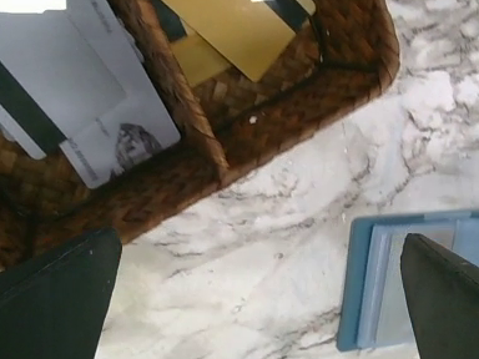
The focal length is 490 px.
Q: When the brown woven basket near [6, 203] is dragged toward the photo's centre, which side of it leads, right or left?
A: right
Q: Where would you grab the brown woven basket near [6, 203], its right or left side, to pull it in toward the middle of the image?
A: right
